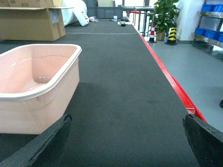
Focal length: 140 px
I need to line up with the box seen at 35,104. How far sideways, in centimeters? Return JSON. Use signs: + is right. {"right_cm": -16.4}
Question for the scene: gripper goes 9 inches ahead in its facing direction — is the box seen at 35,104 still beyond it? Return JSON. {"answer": false}
